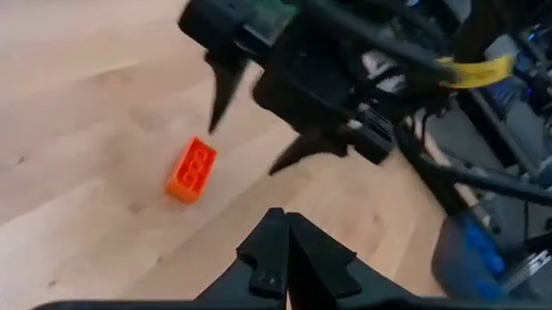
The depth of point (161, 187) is 34 centimeters.
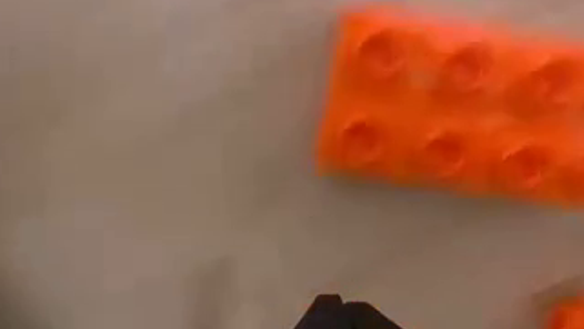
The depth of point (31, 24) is 14 centimeters.
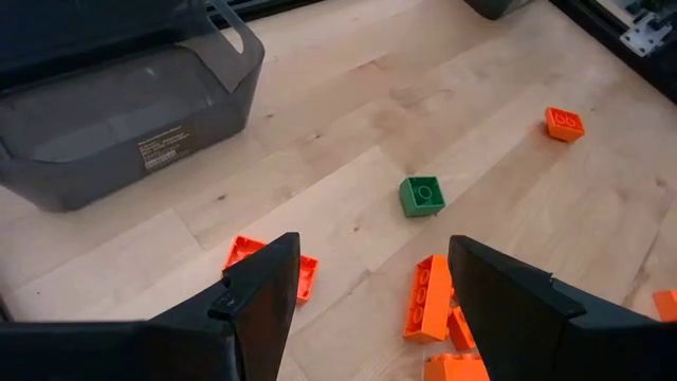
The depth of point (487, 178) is 38 centimeters.
